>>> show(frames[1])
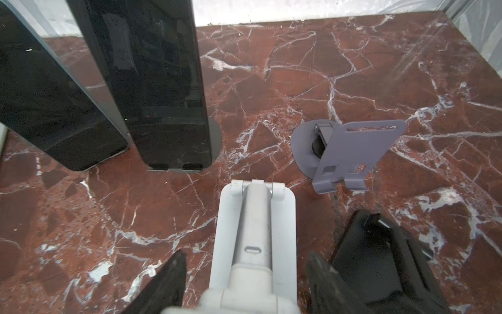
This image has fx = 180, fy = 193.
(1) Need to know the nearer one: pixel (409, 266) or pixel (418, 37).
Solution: Pixel (409, 266).
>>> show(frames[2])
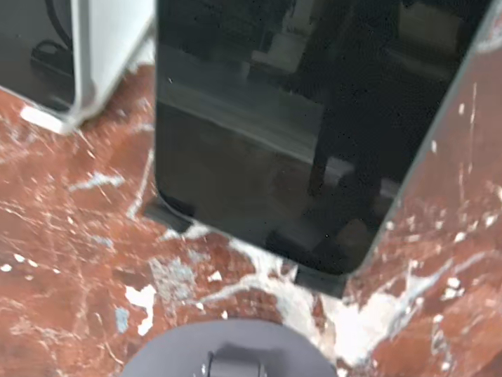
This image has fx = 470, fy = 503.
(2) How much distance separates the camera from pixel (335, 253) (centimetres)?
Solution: 14.2cm.
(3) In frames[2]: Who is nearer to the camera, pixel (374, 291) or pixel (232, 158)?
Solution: Pixel (232, 158).
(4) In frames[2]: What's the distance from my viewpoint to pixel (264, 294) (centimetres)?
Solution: 16.7cm.
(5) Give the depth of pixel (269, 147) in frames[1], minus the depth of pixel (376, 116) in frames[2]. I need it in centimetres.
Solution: 11.2cm.
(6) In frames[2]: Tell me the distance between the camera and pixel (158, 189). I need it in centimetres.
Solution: 15.5cm.
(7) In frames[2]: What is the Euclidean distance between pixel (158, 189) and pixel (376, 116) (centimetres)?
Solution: 7.2cm.
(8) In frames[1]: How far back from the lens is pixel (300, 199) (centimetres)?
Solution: 20.2cm.
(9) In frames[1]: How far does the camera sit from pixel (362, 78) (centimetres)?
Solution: 27.5cm.
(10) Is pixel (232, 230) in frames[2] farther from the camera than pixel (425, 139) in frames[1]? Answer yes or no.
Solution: No.
